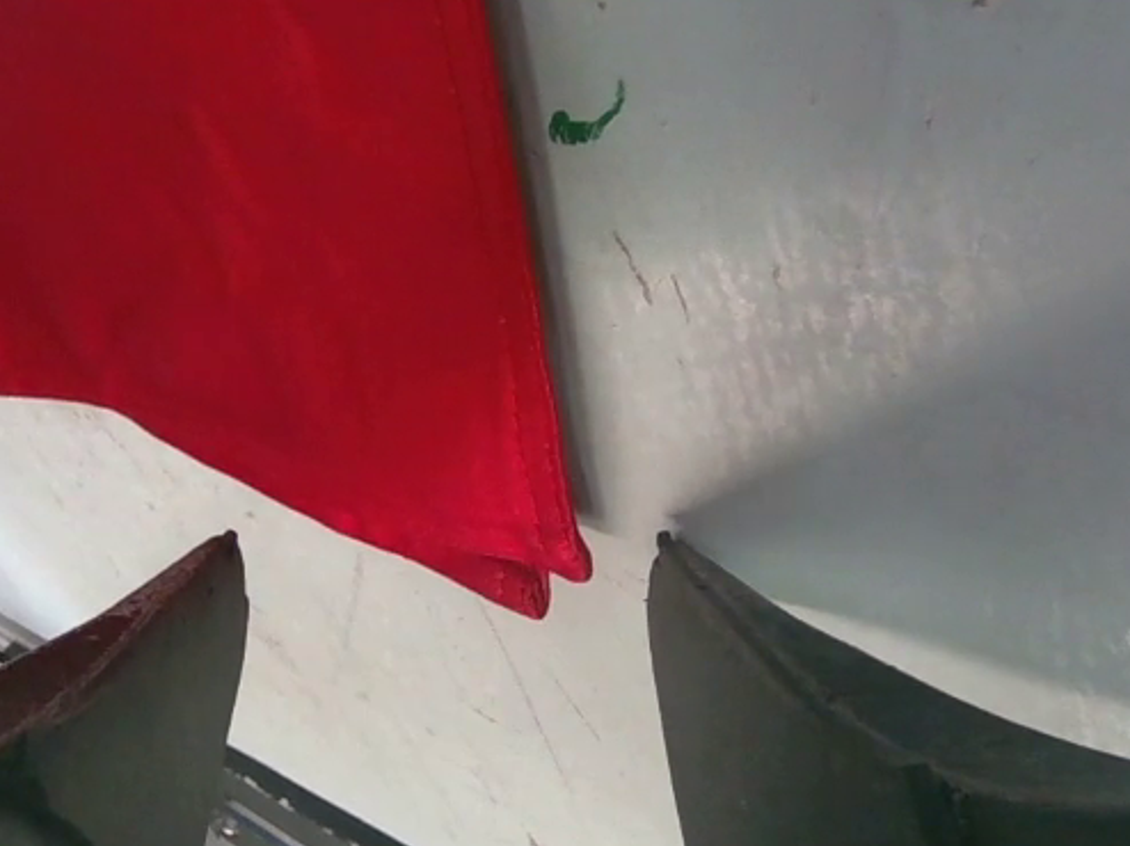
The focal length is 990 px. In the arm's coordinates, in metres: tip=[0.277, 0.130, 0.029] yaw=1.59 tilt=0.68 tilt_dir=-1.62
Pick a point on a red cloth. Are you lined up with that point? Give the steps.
Red cloth: pixel (122, 120)
Spot straight below the gripper: (507, 491)
Offset right in the picture ≈ -0.079 m
Offset up in the picture ≈ 0.037 m
Picture right, in the arm's axes = (cos(yaw), sin(yaw)) = (cos(1.59), sin(1.59)) = (-0.019, 1.000)
Picture up, in the arm's axes = (-sin(yaw), cos(yaw)) = (-1.000, -0.019)
Move = offset right × picture right + offset up × picture up = -0.079 × (-0.019, 1.000) + 0.037 × (-1.000, -0.019) = (-0.035, -0.080) m
New position = tip + move = (0.277, 0.130) + (-0.035, -0.080) = (0.242, 0.050) m
Distance to move = √((-0.035)² + (-0.080)²) = 0.087 m
Lined up (within 0.02 m)? 0.087 ≥ 0.02, so no
